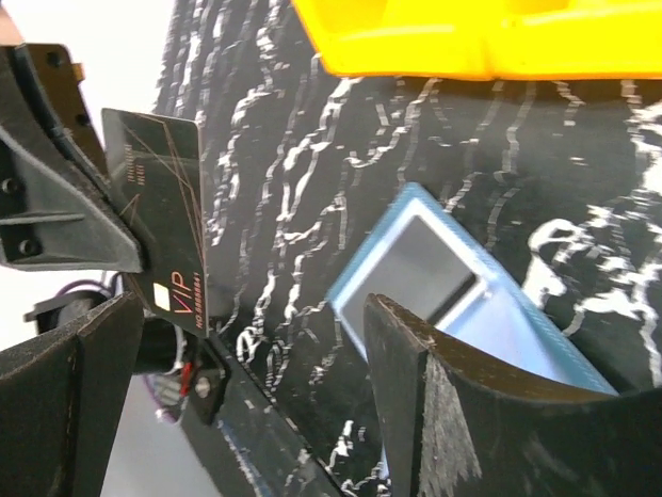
The z-distance from the camera to the dark card located at 151,141 is seventeen centimetres.
To line up with the dark card located at 151,141, the gripper must shift left.
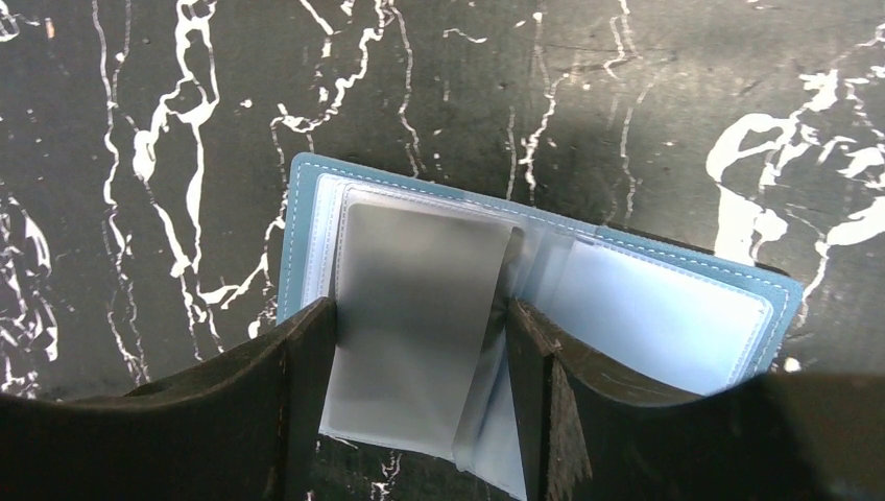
The z-distance from the camera to the light blue card holder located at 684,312 is fourteen centimetres.
To line up with the light blue card holder, the gripper must shift right.
